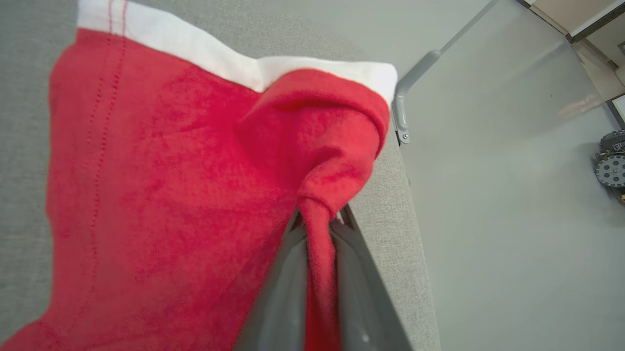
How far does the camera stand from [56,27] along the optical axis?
0.503 feet
